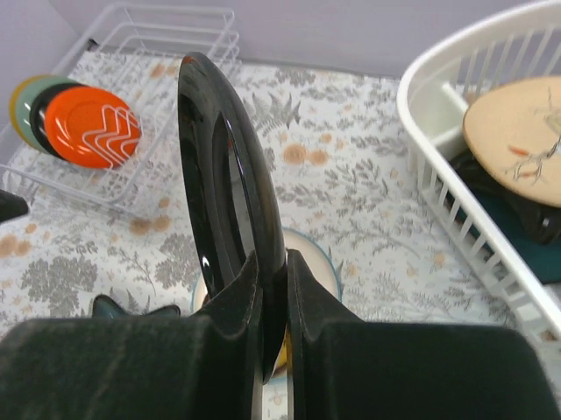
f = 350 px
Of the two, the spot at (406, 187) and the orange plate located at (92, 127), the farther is the orange plate located at (92, 127).
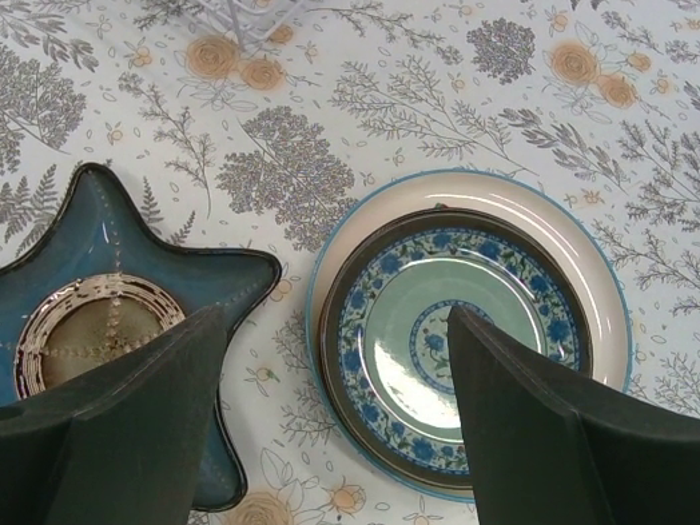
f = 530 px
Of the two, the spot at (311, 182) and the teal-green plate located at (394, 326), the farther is the spot at (311, 182).
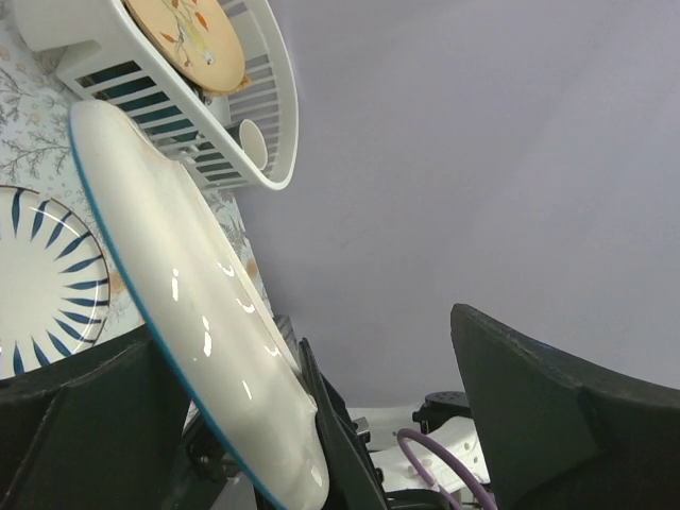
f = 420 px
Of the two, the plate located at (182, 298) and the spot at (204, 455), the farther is the spot at (204, 455).
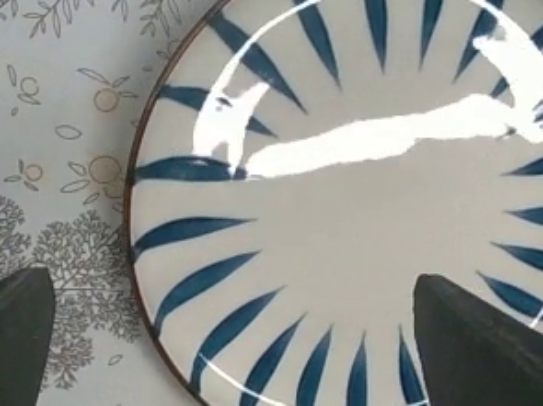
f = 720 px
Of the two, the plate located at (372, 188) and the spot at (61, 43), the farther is the plate located at (372, 188).
